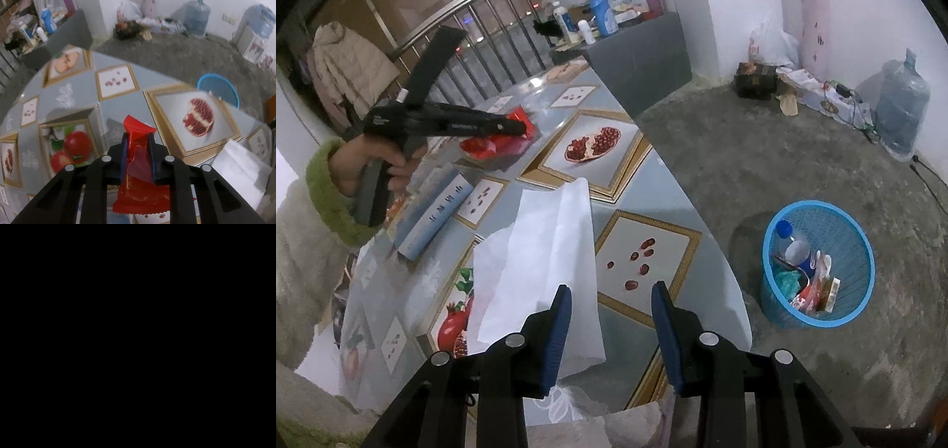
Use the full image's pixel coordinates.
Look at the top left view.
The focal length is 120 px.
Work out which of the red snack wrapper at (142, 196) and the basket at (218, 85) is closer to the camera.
The red snack wrapper.
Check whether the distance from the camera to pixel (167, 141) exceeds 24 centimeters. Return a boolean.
False
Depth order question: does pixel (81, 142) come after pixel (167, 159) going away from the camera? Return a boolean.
True
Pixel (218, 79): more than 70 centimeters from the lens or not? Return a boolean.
False
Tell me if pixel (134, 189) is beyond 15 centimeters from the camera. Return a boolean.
False
